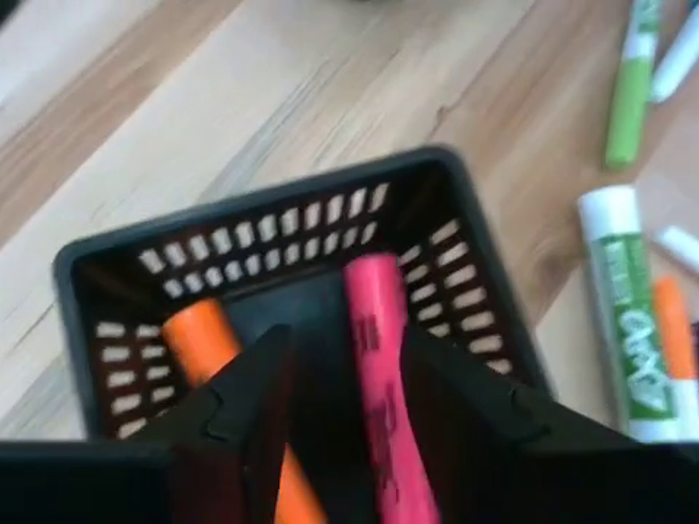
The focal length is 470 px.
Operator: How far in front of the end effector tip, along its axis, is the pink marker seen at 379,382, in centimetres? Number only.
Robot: 2.3
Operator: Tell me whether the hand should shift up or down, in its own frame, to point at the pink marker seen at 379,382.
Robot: down
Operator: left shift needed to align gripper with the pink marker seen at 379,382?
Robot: no
